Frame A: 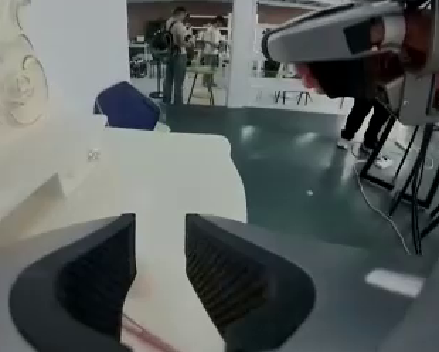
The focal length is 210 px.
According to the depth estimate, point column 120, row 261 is nine centimetres from the camera.
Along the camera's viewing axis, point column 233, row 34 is two hundred forty-four centimetres out.
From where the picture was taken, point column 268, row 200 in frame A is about one hundred seventy-three centimetres away.
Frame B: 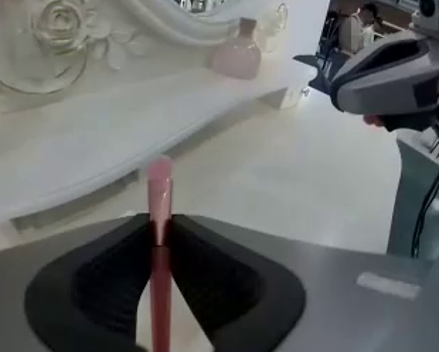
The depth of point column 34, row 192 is twelve centimetres.
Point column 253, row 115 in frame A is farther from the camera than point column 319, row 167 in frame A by ninety-eight centimetres.
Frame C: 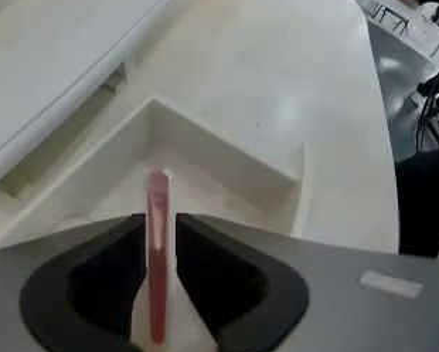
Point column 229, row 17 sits twenty-eight centimetres from the camera.
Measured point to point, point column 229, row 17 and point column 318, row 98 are eighteen centimetres apart.
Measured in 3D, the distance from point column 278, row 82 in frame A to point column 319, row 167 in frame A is two hundred sixteen centimetres.
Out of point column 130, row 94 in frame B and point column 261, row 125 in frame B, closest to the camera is point column 130, row 94 in frame B.
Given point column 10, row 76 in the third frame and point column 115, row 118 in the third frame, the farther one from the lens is point column 115, row 118 in the third frame.
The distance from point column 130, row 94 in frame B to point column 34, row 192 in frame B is eighteen centimetres.
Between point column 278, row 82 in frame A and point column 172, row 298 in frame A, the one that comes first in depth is point column 172, row 298 in frame A.
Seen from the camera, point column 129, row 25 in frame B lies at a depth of twenty centimetres.
